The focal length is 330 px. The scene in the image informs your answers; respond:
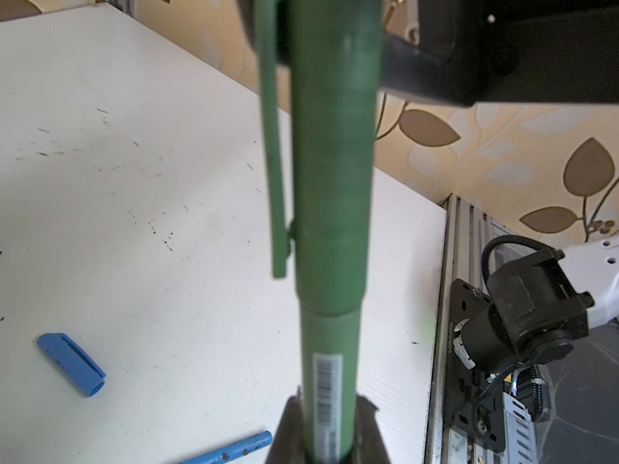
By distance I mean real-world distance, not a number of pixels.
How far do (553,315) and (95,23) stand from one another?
2.420 ft

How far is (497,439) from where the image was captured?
339mm

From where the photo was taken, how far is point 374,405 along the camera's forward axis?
32.9 cm

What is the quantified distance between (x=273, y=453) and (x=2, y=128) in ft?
1.535

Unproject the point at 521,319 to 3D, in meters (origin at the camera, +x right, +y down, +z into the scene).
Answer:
(0.202, 0.078, 0.305)

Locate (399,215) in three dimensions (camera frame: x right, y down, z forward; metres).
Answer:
(0.146, -0.024, 0.528)

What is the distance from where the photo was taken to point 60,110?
0.419 meters

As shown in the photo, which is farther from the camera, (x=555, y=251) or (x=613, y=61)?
(x=555, y=251)

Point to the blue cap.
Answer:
(72,362)

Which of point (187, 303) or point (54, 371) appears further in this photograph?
point (187, 303)

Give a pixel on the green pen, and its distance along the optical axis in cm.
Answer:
(329, 351), 5.9 cm

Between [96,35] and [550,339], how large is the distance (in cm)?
71.4

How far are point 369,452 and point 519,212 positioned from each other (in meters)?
0.669

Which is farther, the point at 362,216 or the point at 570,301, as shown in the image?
the point at 570,301

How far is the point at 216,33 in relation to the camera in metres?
0.631

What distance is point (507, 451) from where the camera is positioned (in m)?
0.341

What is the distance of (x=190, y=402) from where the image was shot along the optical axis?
28.0 cm

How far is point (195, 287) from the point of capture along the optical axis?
34.0 centimetres

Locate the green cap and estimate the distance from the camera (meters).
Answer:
[332, 136], 0.044 meters

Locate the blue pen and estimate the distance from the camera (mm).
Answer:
(214, 460), 254 mm

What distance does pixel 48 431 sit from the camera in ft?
0.796
